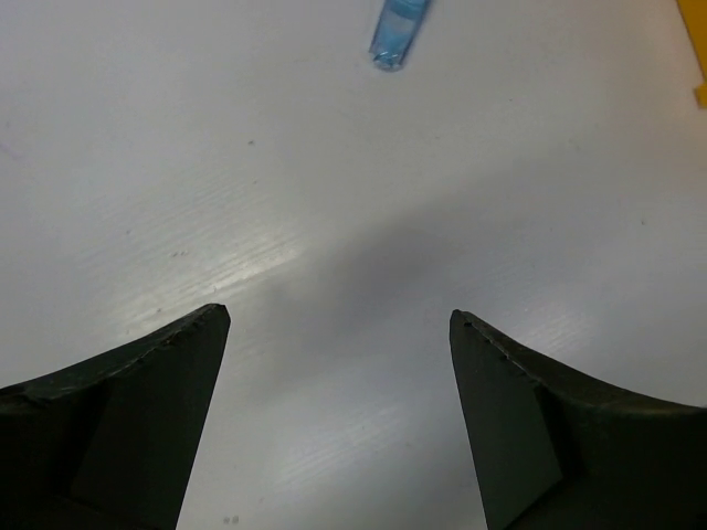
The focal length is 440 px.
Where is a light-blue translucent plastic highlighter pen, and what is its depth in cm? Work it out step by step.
Position in the image: (401, 19)
Edges: (377, 22), (414, 38)
Size in the image = √((414 − 377)² + (38 − 22)²) = 40 px
Real size ≈ 2.3 cm
Depth = focal length × real size / size in the image = 440 × 2.3 / 40 = 25.3 cm
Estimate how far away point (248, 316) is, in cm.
25.4
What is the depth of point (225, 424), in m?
0.254
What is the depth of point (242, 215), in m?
0.252
